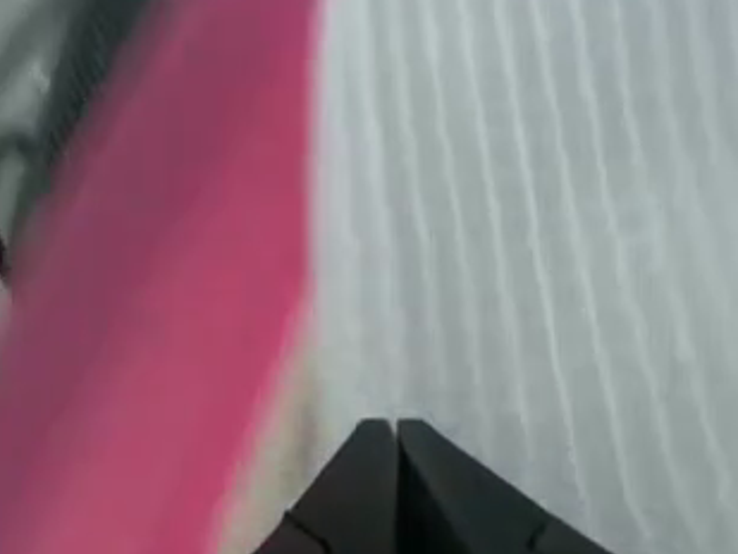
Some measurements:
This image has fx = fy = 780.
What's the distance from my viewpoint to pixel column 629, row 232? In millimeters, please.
147 mm
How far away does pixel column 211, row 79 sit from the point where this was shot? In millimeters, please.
179 mm
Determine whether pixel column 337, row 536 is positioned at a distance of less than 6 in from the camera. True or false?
true
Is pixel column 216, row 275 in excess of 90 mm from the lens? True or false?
true
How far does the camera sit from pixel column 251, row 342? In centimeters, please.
18.7 cm
